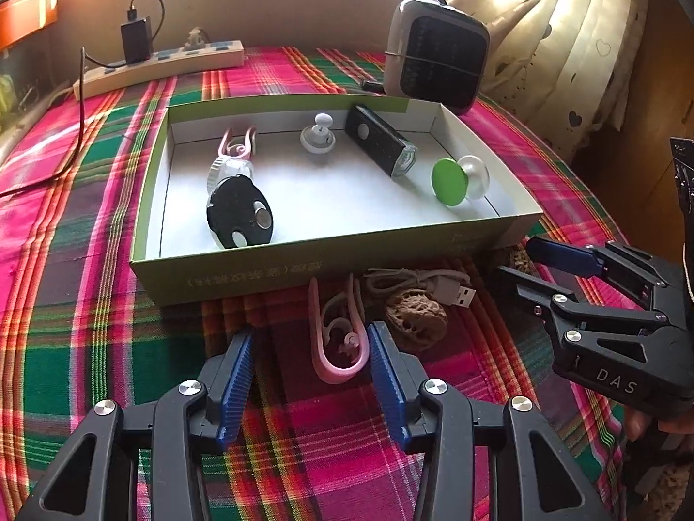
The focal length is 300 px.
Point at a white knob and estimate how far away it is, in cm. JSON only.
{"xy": [318, 137], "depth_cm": 20.2}
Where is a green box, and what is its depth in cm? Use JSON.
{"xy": [309, 271], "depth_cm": 13.4}
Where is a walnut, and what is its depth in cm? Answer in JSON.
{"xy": [415, 319], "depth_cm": 11.5}
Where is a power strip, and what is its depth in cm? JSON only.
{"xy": [161, 67], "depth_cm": 30.4}
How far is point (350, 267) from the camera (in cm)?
14.0
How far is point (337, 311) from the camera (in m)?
0.135
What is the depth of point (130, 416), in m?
0.065
